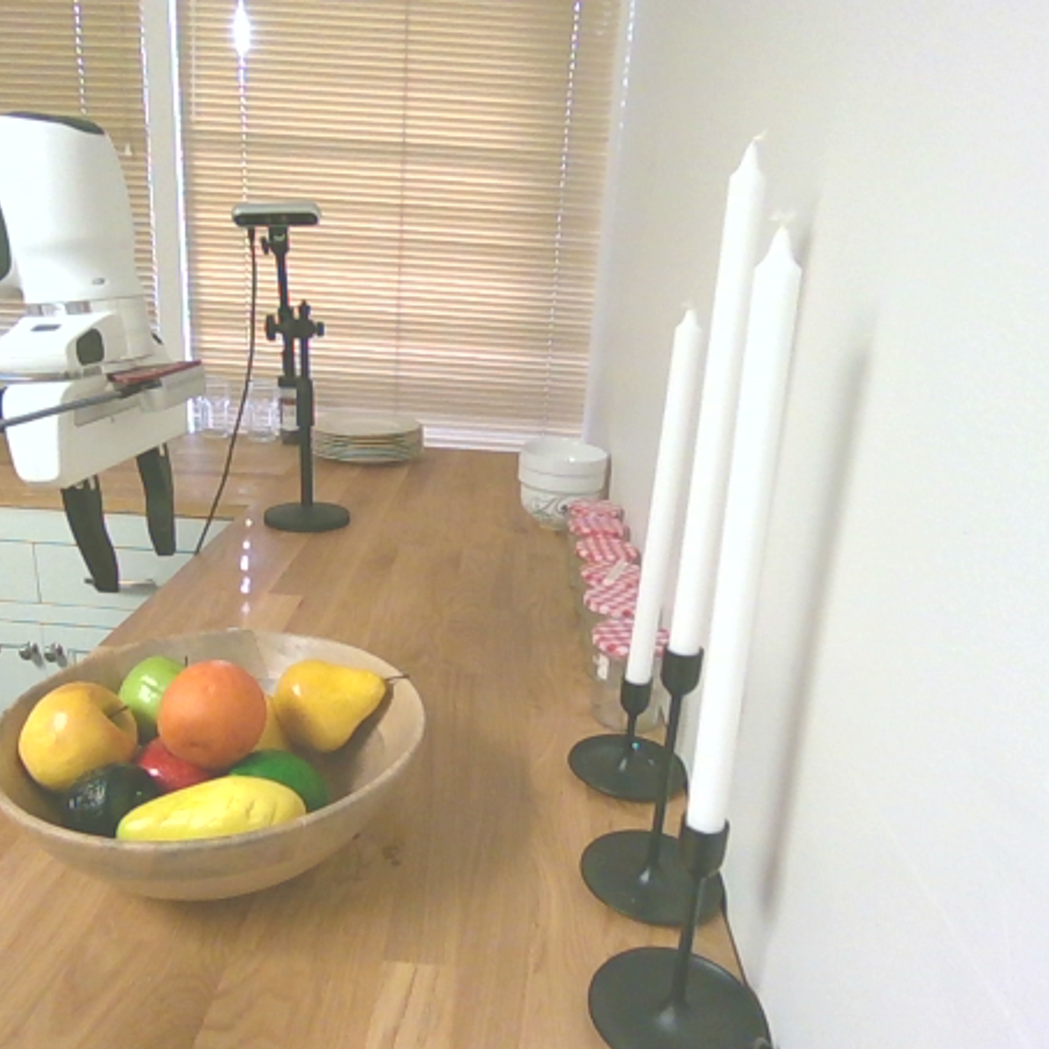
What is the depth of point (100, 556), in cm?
70.0
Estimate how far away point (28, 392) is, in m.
0.623
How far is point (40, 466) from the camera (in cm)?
62.9
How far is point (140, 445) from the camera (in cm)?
72.9
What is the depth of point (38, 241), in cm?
63.7
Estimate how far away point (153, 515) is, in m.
0.784
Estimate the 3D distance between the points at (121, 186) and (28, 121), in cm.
6.9
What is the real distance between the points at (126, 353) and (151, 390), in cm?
8.1
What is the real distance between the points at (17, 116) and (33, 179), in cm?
4.2
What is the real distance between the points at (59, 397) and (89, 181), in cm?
15.4
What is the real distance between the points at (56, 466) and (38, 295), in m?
0.130
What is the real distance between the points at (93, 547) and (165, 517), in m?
0.094
